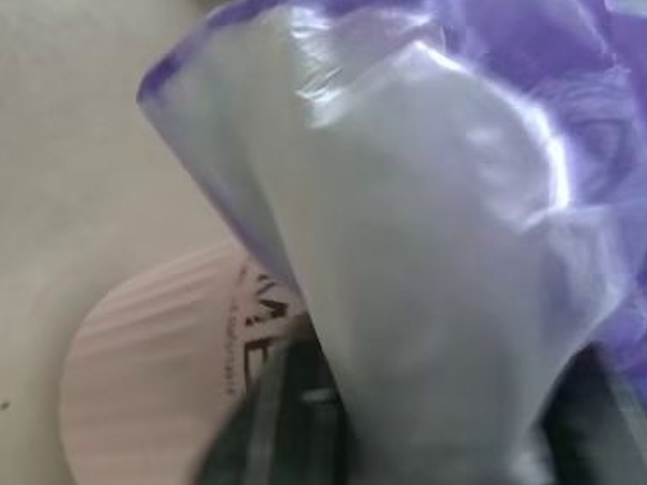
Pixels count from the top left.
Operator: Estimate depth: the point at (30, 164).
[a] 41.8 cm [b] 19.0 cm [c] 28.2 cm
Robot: [b] 19.0 cm
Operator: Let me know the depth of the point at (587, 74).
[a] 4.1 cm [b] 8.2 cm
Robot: [b] 8.2 cm
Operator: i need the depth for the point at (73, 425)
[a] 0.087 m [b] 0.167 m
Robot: [b] 0.167 m
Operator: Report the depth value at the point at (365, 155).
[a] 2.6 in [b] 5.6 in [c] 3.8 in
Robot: [a] 2.6 in
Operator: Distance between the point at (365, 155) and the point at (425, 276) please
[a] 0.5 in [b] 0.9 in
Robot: [a] 0.5 in
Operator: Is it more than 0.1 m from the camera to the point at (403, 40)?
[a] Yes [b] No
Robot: [b] No
